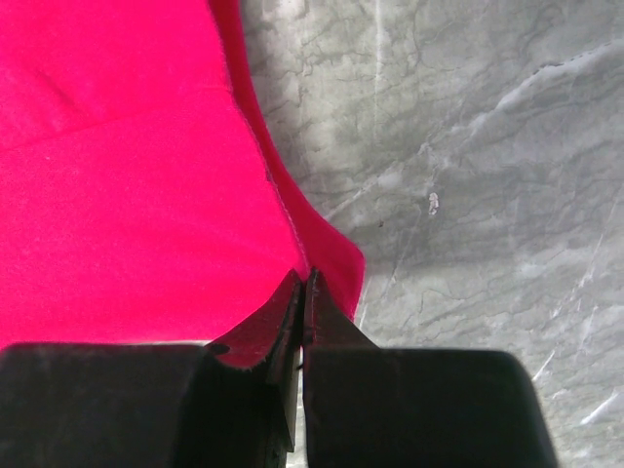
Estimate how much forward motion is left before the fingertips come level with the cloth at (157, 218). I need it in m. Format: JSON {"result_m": 0.019}
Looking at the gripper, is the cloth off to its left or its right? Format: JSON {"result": "left"}
